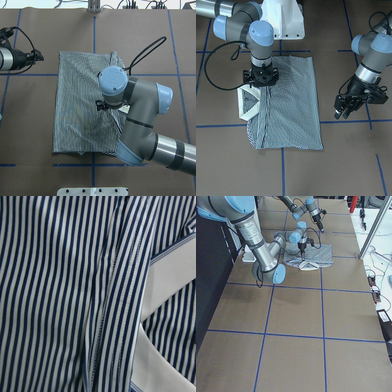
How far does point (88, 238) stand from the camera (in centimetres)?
18.1

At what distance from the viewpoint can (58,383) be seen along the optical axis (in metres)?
0.172

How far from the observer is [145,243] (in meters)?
0.179

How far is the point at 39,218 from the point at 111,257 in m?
0.074

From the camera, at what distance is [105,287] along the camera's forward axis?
6.99 inches

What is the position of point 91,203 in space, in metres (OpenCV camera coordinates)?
(-0.006, -0.086, 0.181)

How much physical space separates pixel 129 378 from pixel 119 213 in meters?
0.153

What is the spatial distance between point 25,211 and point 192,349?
20.6 centimetres

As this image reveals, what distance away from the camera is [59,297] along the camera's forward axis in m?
0.175

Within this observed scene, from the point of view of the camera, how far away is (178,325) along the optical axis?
0.181m

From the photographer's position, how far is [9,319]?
17.3 centimetres

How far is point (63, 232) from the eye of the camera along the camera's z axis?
0.178 m

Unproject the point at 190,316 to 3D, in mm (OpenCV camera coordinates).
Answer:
(90, 23, 180)

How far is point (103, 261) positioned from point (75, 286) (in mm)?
36

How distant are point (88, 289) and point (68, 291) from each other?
0.019m

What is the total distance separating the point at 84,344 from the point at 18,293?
0.075 m

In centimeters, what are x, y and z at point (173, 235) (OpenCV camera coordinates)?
(7.6, -5.9, 18.7)

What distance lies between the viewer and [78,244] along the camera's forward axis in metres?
0.179
